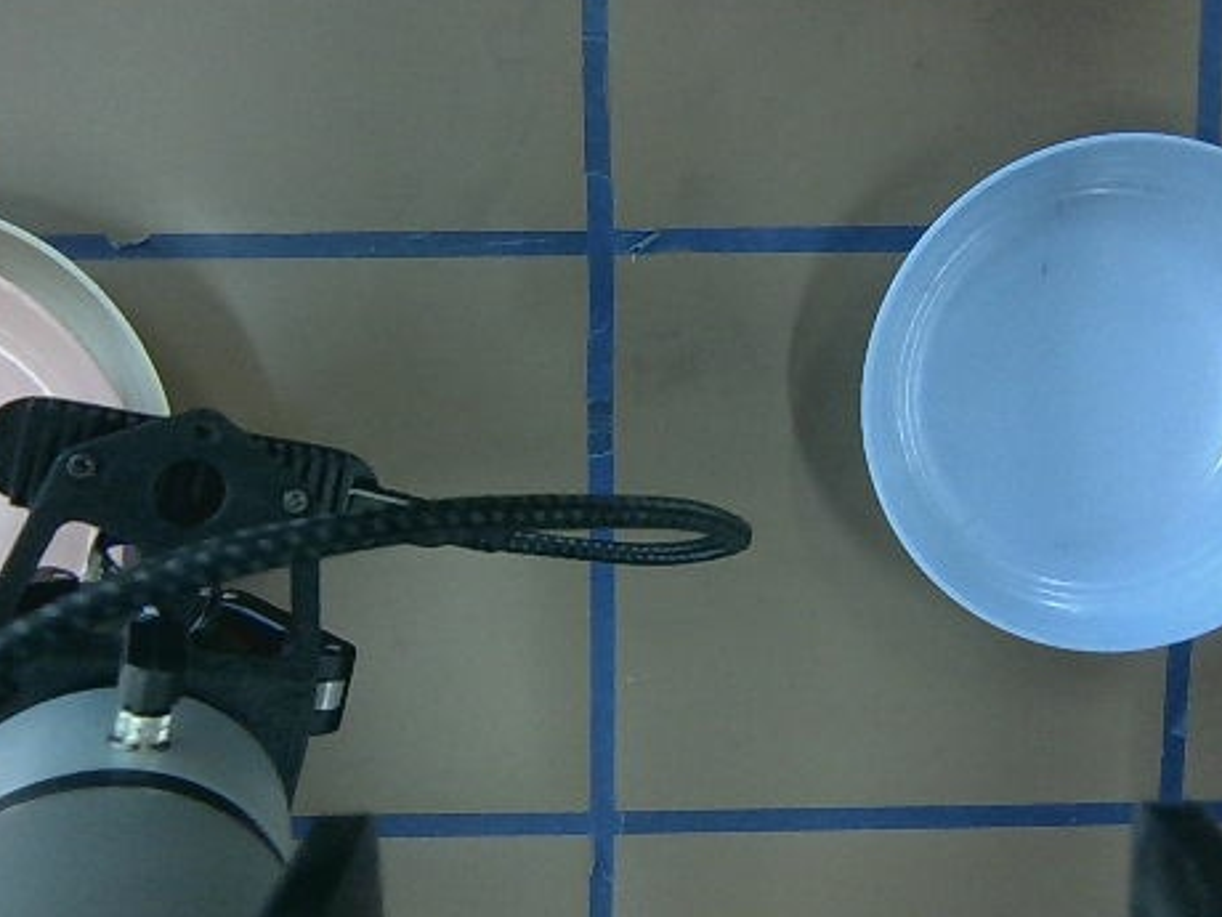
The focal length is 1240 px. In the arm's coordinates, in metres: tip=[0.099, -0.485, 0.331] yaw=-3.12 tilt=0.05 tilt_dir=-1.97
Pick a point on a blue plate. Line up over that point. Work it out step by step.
Blue plate: pixel (1125, 365)
Going straight down, the gripper lands at: (672, 480)
Gap right in the image: about 0.181 m
Gap up in the image: about 0.042 m
Image right, in the arm's axes = (cos(yaw), sin(yaw)) = (cos(-3.12), sin(-3.12)) = (-1.000, -0.022)
Image up, in the arm's axes = (-sin(yaw), cos(yaw)) = (0.022, -1.000)
Move = gap right * image right + gap up * image up = 0.181 * (-1.000, -0.022) + 0.042 * (0.022, -1.000) = (-0.180, -0.046) m
New position = tip + move = (0.099, -0.485) + (-0.180, -0.046) = (-0.081, -0.531) m
Length of the move = sqrt((-0.180)^2 + (-0.046)^2) = 0.186 m
Lined up already (within 0.02 m)? 0.186 >= 0.02, so no
